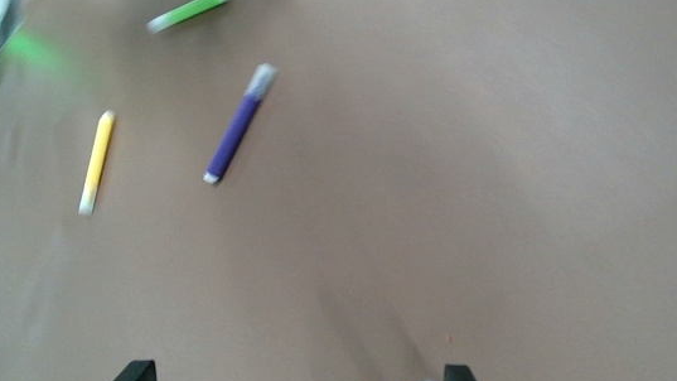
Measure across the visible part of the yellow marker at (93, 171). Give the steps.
Real span ~ 13.8 cm
Endpoints: (84, 213), (108, 111)
Span in the image = sqrt((108 - 84)**2 + (213 - 111)**2) = 105 px
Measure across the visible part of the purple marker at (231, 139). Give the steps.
Real span ~ 13.4 cm
Endpoints: (210, 183), (269, 65)
Span in the image = sqrt((269 - 210)**2 + (183 - 65)**2) = 132 px
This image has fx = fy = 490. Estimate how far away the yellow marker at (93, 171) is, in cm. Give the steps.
Distance from the camera = focal length * real span / span in the image = 490 * 13.8 / 105 = 64.4 cm
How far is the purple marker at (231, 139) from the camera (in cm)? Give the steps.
Distance from the camera = focal length * real span / span in the image = 490 * 13.4 / 132 = 49.7 cm
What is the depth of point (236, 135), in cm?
49.9
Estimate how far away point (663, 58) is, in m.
0.31
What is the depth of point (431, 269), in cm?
35.9
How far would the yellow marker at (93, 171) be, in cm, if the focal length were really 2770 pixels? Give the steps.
Distance from the camera = focal length * real span / span in the image = 2770 * 13.8 / 105 = 364.1 cm
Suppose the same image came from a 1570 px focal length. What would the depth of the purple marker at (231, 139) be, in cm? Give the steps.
Distance from the camera = focal length * real span / span in the image = 1570 * 13.4 / 132 = 159.4 cm
